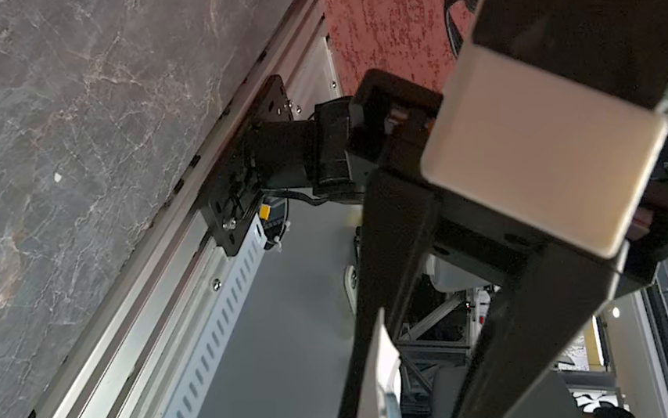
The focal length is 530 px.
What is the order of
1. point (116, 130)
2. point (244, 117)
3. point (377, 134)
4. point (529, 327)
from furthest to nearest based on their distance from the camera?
1. point (244, 117)
2. point (116, 130)
3. point (377, 134)
4. point (529, 327)

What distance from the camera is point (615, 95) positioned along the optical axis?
0.07 metres

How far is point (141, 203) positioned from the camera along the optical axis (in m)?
0.38

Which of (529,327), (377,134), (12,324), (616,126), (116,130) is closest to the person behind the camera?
(616,126)

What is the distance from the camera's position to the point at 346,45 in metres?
0.78

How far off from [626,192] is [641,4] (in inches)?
0.94

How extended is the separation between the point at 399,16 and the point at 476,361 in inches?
25.86

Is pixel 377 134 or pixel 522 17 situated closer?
pixel 522 17

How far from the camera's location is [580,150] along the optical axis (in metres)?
0.07

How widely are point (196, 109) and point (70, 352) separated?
19.9cm

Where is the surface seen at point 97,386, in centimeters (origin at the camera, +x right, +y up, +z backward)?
(-14.3, -10.0, -34.4)

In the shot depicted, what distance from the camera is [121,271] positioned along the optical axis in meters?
0.36

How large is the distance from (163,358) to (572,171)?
1.241 feet

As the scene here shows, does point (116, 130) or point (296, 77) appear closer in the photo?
point (116, 130)

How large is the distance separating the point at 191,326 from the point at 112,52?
0.20 meters

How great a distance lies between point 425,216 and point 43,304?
0.25m

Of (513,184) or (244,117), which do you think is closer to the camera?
(513,184)

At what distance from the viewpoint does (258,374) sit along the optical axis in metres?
0.55

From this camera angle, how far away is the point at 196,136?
1.460ft

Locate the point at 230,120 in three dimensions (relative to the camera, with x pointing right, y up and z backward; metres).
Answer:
(-0.096, 0.079, -0.499)

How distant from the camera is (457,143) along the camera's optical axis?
0.250 ft

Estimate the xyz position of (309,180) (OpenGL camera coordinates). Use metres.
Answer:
(-0.021, 0.026, -0.486)

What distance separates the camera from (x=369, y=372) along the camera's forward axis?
0.306 ft
